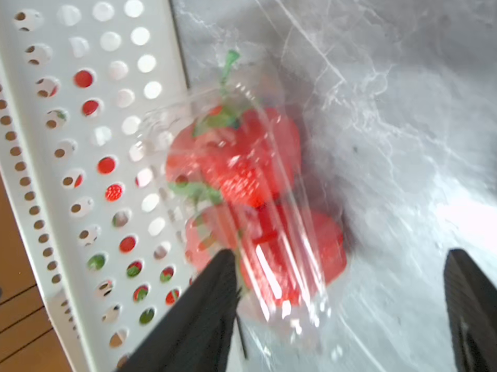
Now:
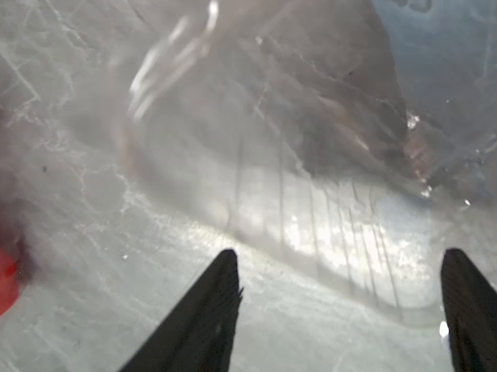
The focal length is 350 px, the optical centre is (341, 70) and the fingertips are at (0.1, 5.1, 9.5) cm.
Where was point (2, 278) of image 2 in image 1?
[336, 245]
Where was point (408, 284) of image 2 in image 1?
out of view
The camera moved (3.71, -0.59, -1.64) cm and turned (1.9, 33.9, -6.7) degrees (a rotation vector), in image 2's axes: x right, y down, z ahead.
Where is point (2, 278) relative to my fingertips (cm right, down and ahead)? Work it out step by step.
Same point in image 1: (336, 245)
Lens distortion: small
Without the rotation = (336, 245) rotated by (-1.9, -33.9, 6.7) degrees = (66, 288)
Shift in x = 66 - 2 = 64 px
Pixels from centre = 66 - 341 = -275 px
Depth = (focal length * move right - pixels from centre * move ahead) / shift = (350 * 3.71 - (-275) * (-1.64)) / 64 = (1298.5 - 451) / 64 = 847.5 / 64 = 13.2 cm
Right of the camera: about -12.8 cm
Down from the camera: about 7.3 cm
From the fingertips = (right, down, depth) - fingertips = (-12.8, 7.3, 13.2) - (0.1, 5.1, 9.5) = (-12.9, 2.2, 3.7) cm
Between the fingers? no
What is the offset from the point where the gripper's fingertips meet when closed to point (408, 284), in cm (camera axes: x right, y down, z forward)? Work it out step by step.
Same point in image 1: out of view, so can't triangulate
Depth: about 12.1 cm
Right of the camera: about 2.3 cm
Down from the camera: about 6.9 cm
From the fingertips = (right, down, depth) - fingertips = (2.3, 6.9, 12.1) - (0.1, 5.1, 9.5) = (2.2, 1.8, 2.6) cm
Between the fingers? no
